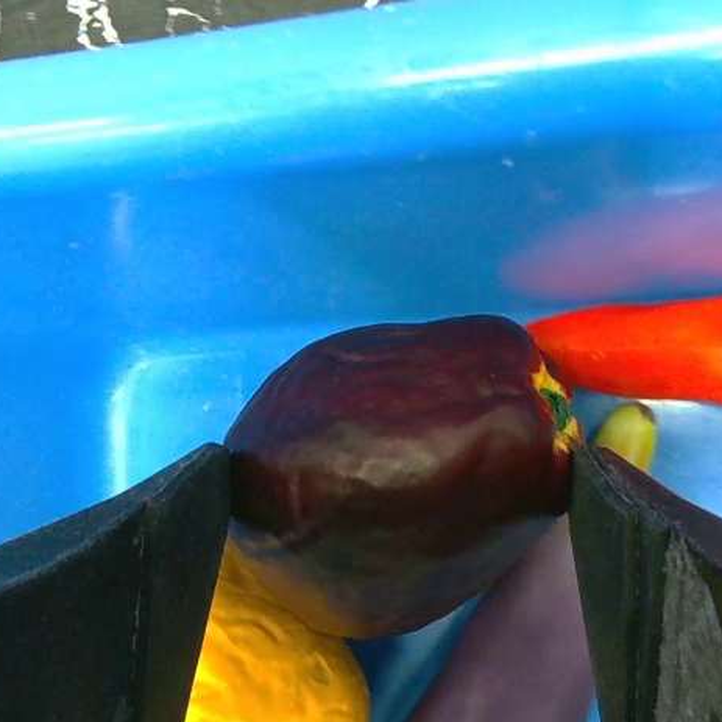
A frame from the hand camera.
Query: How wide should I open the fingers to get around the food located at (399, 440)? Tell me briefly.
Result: Around 7.8 cm, I'd say.
